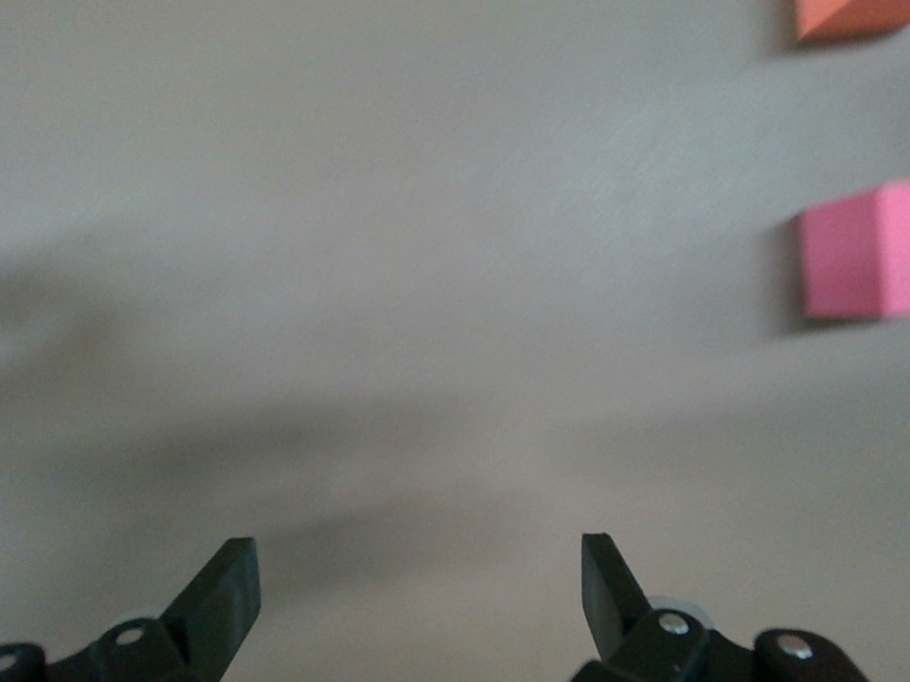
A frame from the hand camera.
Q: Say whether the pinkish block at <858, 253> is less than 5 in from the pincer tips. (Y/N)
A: N
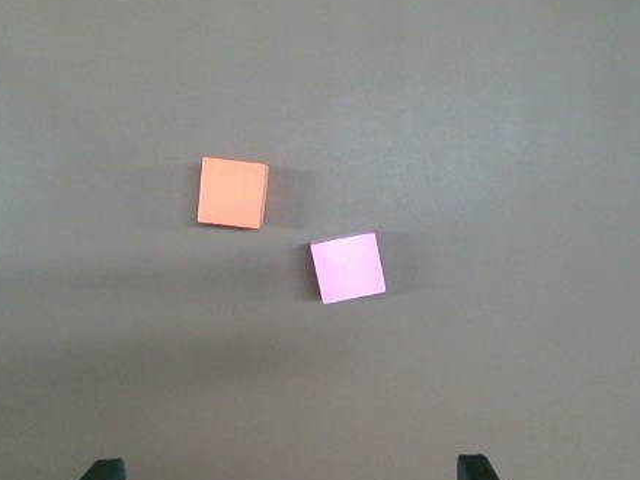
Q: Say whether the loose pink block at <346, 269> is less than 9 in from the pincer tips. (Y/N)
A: N
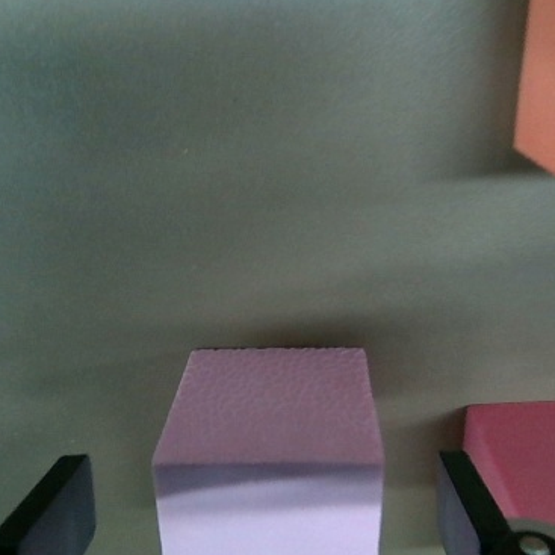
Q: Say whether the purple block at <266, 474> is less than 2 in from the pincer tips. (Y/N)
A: Y
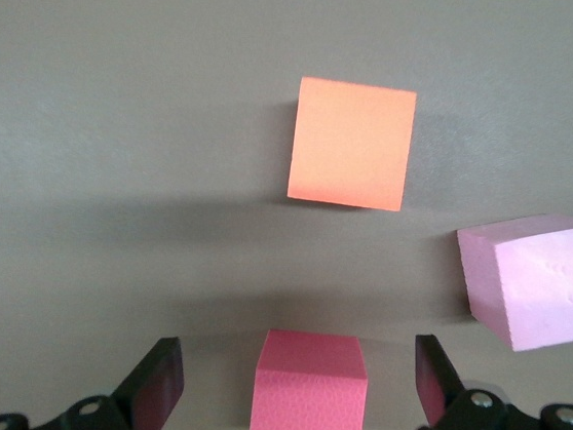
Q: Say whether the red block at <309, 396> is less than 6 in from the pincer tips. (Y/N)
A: Y
